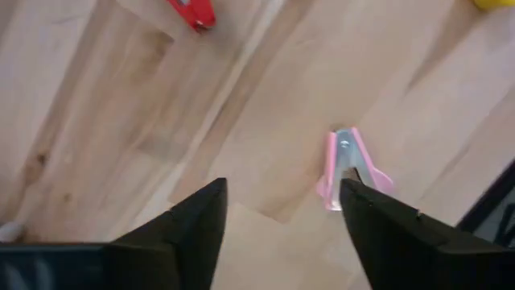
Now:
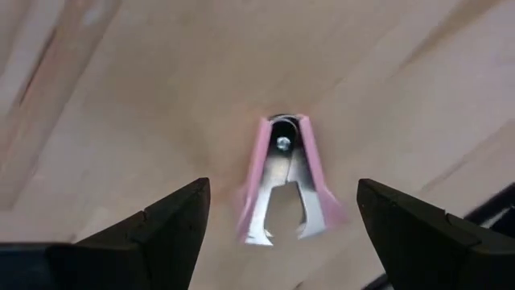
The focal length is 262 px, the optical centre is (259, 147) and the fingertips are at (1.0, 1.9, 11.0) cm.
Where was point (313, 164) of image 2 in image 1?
[364, 155]
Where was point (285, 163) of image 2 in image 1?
[347, 156]
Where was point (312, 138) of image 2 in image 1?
[361, 140]
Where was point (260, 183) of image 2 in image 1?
[336, 168]
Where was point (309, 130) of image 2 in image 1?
[358, 135]
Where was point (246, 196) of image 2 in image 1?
[328, 179]
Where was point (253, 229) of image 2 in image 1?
[334, 200]
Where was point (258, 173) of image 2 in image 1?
[334, 162]
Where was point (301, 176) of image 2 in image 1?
[358, 163]
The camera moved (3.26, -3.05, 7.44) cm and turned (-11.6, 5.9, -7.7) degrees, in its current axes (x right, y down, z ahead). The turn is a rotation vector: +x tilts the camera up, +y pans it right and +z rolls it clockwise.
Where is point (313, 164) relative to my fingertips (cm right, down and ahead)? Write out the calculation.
In image 1: (364, 155)
Lens distortion: small
With the camera's turn undone = (364, 155) rotated by (11.6, -5.9, 7.7) degrees = (336, 114)
Parallax in y = 114 - 164 = -50 px
Pixels from centre = 114 - 147 = -33 px
Depth = (focal length * move down - pixels from centre * move ahead) / parallax = (262 * (-3.05) - (-33) * 7.44) / (-50) = (-799.1 - (-245.52)) / (-50) = -553.58 / (-50) = 11.1 cm
Right of the camera = (x - centre x) * depth / focal length = (313 - 259) * 11.1 / 262 = 2.3 cm
Down from the camera = (y - centre y) * depth / focal length = (164 - 147) * 11.1 / 262 = 0.7 cm
From the fingertips = (right, down, depth) - fingertips = (2.3, 0.7, 11.1) - (1.0, 1.9, 11.0) = (1.3, -1.2, 0.1) cm
Between the fingers? maybe
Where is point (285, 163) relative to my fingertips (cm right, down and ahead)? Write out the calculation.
In image 1: (347, 156)
Lens distortion: small
With the camera's turn undone = (347, 156) rotated by (11.6, -5.9, 7.7) degrees = (320, 113)
Parallax in y = 113 - 163 = -50 px
Pixels from centre = 113 - 147 = -34 px
Depth = (focal length * move down - pixels from centre * move ahead) / parallax = (262 * (-3.05) - (-34) * 7.44) / (-50) = (-799.1 - (-252.96)) / (-50) = -546.14 / (-50) = 10.9 cm
Right of the camera = (x - centre x) * depth / focal length = (285 - 259) * 10.9 / 262 = 1.1 cm
Down from the camera = (y - centre y) * depth / focal length = (163 - 147) * 10.9 / 262 = 0.7 cm
From the fingertips = (right, down, depth) - fingertips = (1.1, 0.7, 10.9) - (1.0, 1.9, 11.0) = (0.1, -1.2, -0.1) cm
Between the fingers? maybe
